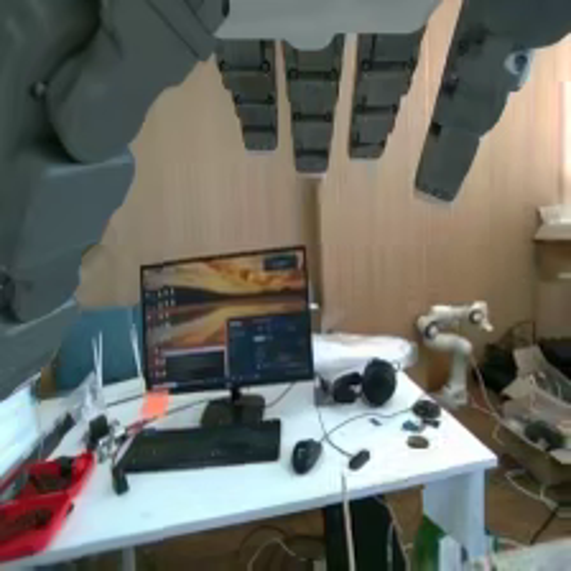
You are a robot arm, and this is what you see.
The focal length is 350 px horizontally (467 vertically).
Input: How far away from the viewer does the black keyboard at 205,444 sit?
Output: 3.2 ft
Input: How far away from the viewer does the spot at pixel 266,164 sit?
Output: 8.7 ft
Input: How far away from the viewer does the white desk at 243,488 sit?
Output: 2.7 ft
